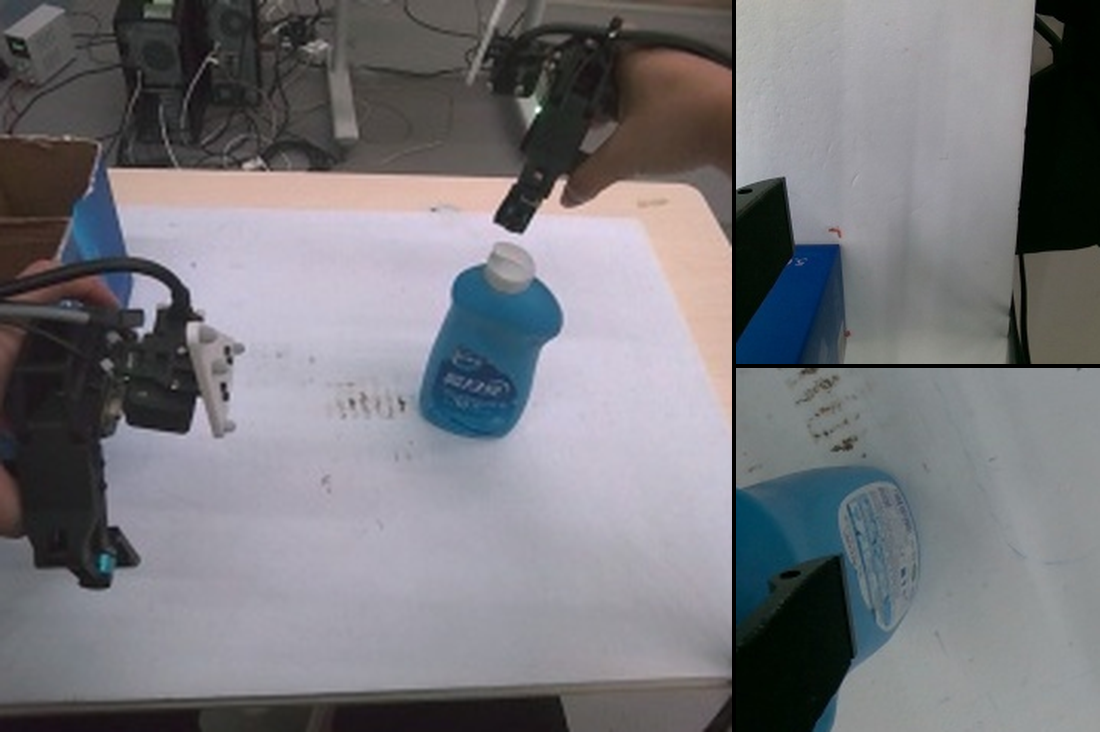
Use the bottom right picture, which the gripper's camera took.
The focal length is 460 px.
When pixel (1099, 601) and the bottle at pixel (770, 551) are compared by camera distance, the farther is pixel (1099, 601).
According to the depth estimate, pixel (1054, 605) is 27.4 cm from the camera.
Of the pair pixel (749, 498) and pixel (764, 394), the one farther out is pixel (764, 394).
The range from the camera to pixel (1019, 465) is 26.2 cm.
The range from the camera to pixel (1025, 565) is 27.3 cm.
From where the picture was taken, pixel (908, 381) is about 26.4 cm away.
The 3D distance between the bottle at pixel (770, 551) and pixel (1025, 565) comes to 18.4 cm.
